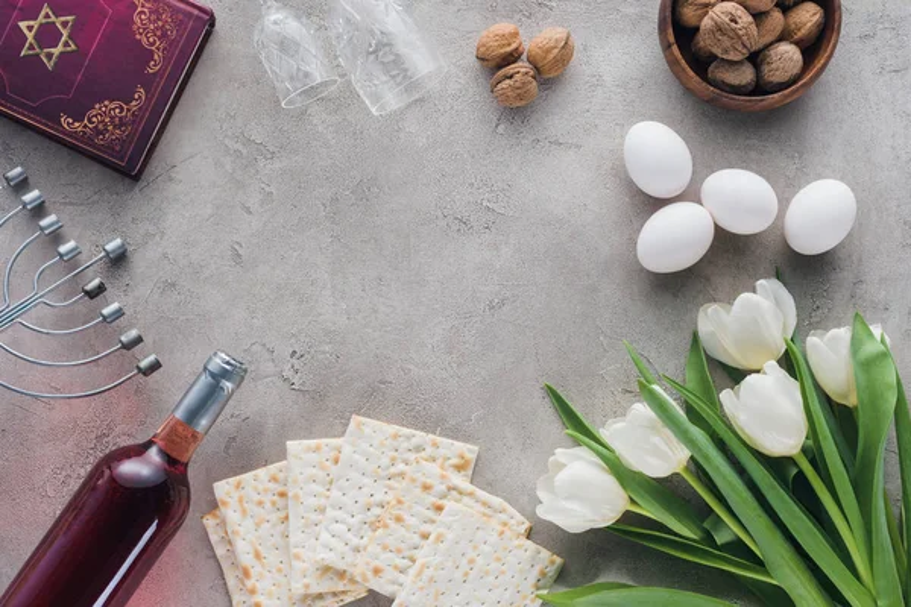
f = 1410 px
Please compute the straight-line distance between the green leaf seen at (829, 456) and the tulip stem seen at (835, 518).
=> Around 4.1 centimeters.
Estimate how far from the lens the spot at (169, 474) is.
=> It's about 96.3 centimeters away.
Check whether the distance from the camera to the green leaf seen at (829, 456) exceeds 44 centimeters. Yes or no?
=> yes
